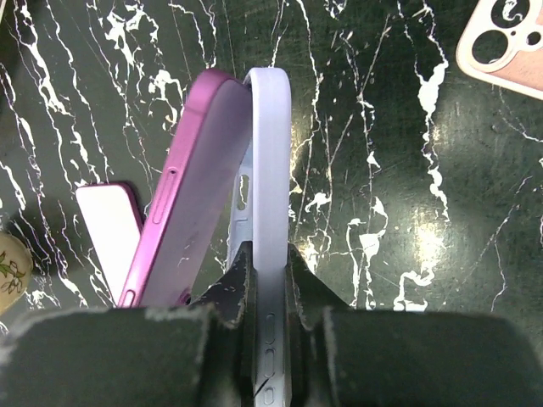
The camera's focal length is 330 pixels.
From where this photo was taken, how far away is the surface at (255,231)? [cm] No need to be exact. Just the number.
11
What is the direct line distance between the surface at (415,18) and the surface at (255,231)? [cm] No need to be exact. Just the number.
16
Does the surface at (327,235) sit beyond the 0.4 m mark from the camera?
No
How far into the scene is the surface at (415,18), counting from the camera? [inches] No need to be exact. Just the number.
7
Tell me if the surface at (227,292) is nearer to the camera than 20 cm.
Yes
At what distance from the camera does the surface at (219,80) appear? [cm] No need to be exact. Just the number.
10
